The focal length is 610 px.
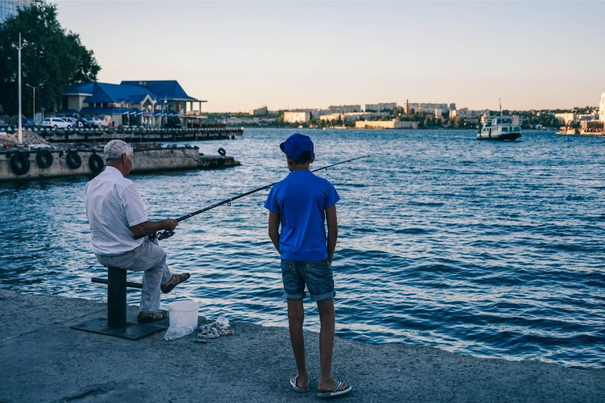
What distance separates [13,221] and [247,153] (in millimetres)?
58619

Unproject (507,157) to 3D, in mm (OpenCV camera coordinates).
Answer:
(23990, -5103, 71312)

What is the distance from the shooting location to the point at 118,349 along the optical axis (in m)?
5.24

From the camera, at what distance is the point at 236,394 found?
438 cm

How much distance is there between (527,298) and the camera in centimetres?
1134

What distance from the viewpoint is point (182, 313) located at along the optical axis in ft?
18.5

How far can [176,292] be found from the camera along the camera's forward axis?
11422 millimetres

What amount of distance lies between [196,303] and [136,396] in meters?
1.58

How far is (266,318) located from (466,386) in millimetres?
5546

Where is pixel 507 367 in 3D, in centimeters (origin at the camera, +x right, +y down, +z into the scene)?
(165, 134, 490)

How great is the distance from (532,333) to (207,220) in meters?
13.9

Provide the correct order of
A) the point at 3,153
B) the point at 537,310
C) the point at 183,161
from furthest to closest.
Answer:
1. the point at 183,161
2. the point at 3,153
3. the point at 537,310

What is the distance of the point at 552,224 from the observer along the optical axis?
21.0 meters

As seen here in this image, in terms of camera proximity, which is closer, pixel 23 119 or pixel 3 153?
pixel 3 153

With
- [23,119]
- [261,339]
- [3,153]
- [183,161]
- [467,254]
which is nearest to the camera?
[261,339]

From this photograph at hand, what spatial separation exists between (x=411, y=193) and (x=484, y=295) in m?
21.6

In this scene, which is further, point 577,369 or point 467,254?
point 467,254

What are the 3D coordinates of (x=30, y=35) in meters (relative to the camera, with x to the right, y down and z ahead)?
(-35.35, -21.55, 79.12)

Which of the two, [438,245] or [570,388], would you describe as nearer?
[570,388]

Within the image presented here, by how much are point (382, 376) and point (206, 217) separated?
18033 millimetres

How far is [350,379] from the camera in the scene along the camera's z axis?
466cm

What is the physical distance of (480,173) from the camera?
4794 cm

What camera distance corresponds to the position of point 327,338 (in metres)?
4.43
